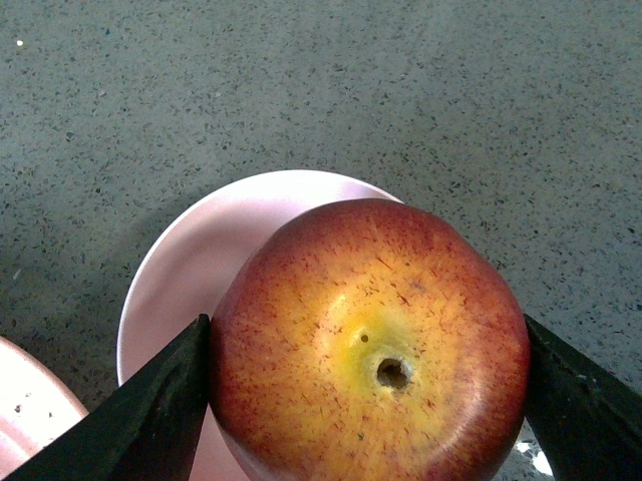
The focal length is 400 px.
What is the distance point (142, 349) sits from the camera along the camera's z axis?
124mm

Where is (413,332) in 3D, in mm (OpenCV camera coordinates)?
(17, 16, 75)

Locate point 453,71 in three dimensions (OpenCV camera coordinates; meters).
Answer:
(0.080, -0.105, 0.239)

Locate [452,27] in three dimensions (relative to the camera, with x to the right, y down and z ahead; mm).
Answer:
(85, -140, 253)

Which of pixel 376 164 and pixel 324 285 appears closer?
pixel 324 285

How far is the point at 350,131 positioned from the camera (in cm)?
21.2

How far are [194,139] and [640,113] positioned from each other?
0.265 m

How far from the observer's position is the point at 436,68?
0.238 m

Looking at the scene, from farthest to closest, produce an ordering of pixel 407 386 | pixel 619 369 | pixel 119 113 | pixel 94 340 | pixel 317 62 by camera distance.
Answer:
1. pixel 317 62
2. pixel 119 113
3. pixel 619 369
4. pixel 94 340
5. pixel 407 386

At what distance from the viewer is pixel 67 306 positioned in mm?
162

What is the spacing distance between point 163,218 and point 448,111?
164mm

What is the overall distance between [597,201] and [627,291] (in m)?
0.050

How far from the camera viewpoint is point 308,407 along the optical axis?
0.232 ft

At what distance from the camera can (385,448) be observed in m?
0.069

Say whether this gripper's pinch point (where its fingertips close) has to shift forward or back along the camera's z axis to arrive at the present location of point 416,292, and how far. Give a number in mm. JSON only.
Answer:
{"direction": "back", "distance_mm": 25}

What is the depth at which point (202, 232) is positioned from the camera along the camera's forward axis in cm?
14.2

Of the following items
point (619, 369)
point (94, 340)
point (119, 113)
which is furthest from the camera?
point (119, 113)

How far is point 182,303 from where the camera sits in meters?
0.146

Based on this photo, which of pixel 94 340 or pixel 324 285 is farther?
pixel 94 340

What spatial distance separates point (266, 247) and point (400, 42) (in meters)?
0.208

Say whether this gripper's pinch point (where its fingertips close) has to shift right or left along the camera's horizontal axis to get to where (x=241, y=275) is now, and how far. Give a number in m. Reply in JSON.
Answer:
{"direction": "left", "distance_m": 0.026}

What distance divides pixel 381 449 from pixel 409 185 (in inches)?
6.06

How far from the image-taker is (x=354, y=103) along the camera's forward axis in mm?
220

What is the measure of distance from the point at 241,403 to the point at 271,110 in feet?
0.558

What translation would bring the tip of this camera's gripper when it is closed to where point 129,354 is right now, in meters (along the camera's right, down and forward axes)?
(-0.065, 0.011, 0.016)

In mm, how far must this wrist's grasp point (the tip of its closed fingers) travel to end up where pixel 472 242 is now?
118
